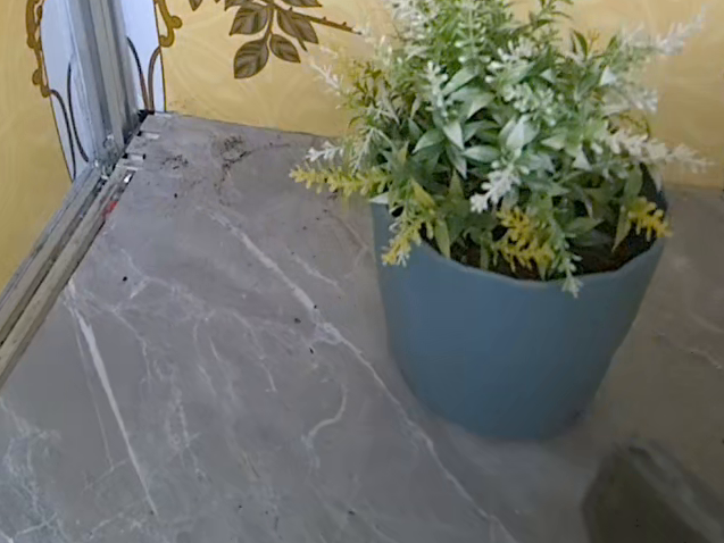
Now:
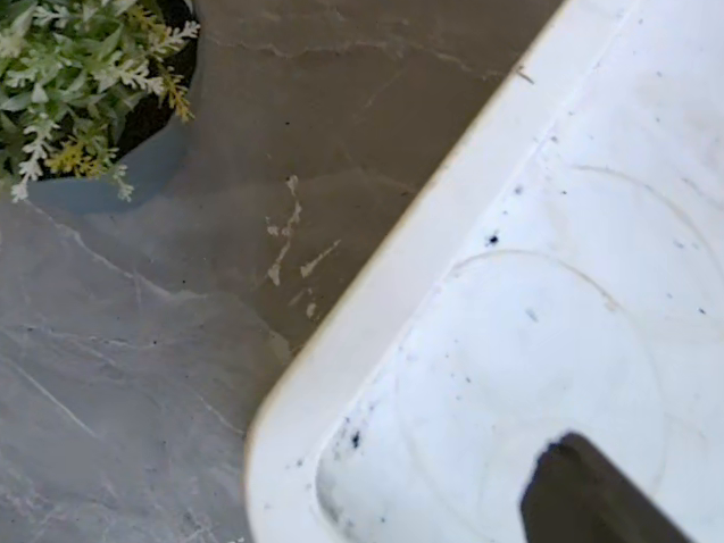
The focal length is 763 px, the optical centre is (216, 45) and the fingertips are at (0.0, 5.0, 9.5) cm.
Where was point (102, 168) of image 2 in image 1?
[554, 267]
